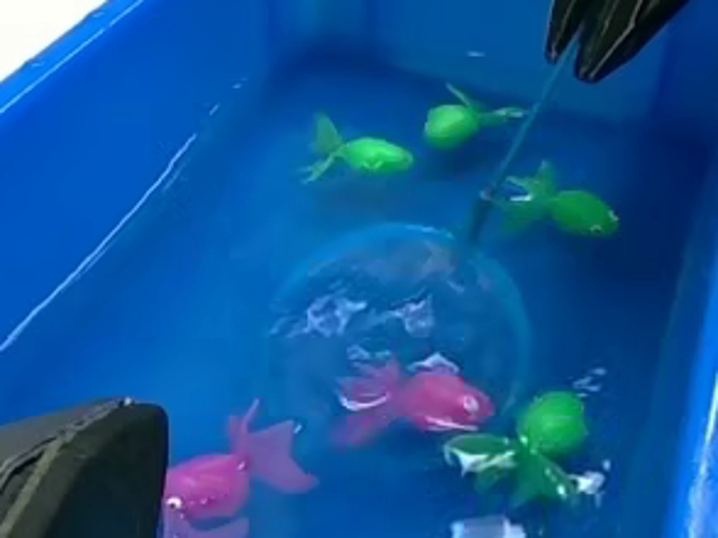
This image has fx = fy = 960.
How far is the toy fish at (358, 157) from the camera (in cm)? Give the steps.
True size ≈ 3.4 cm
Endpoints: (317, 148), (407, 168)
Size in pixels = √((407 − 317)² + (168 − 148)²) = 92 px
Depth = focal length × true size / size in pixels = 960 × 3.4 / 92 = 35.5 cm
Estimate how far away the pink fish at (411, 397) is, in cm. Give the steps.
True size ≈ 3.4 cm
Endpoints: (345, 407), (473, 388)
Size in pixels = √((473 − 345)² + (407 − 388)²) = 129 px
Depth = focal length × true size / size in pixels = 960 × 3.4 / 129 = 25.3 cm
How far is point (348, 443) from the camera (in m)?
0.246
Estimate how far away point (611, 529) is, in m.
0.233
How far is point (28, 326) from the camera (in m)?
0.252
